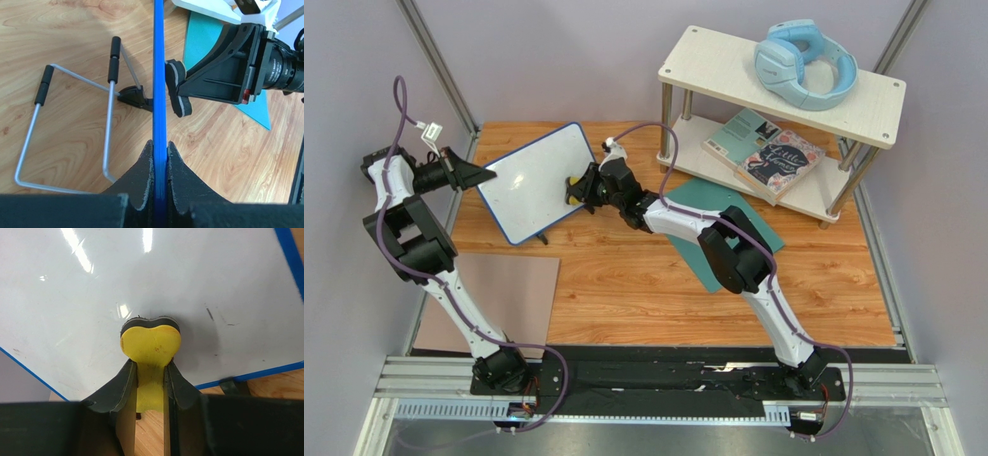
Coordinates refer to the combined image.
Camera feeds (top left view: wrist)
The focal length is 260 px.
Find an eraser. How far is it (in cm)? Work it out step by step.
Position in the image: (175, 87)
Edge pixels: (172, 59), (182, 117)
Apparent span = √((182 - 172)² + (117 - 59)²) = 59 px
True span ≈ 7.1 cm
Distance = focal length · true span / apparent span = 260 · 7.1 / 59 = 31.3 cm
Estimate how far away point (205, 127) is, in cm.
49.5
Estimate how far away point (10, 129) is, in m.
0.28
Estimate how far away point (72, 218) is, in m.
0.03
